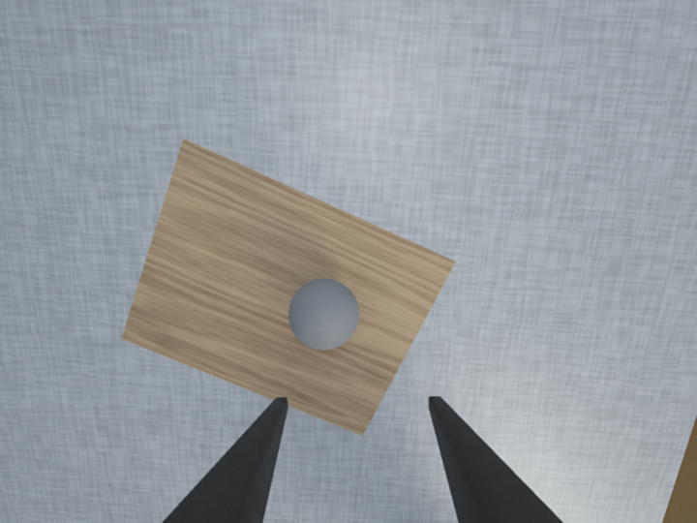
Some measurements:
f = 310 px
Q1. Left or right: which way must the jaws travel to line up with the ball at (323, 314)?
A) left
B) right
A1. A

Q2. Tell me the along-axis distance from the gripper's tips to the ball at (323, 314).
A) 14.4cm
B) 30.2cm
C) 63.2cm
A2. A

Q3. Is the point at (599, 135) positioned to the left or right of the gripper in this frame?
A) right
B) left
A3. A

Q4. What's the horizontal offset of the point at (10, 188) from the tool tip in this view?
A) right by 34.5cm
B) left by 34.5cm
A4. B

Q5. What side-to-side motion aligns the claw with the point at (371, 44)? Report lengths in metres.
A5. right by 0.013m

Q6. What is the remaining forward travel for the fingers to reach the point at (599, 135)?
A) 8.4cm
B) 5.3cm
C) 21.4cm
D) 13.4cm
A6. C

